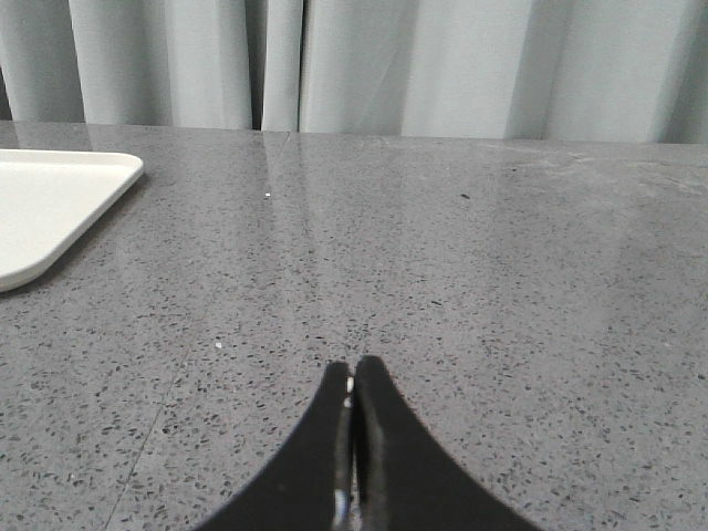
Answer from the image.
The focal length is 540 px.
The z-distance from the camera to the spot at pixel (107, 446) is 20.1 cm.
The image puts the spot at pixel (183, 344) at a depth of 25.6 cm.
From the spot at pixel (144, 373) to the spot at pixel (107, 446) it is 4.1 cm.
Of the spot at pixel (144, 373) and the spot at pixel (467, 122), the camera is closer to the spot at pixel (144, 373).
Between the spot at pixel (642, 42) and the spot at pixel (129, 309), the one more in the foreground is the spot at pixel (129, 309).
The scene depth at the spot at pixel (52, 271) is 31.5 cm.
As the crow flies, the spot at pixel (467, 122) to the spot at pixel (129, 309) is 45.1 cm.
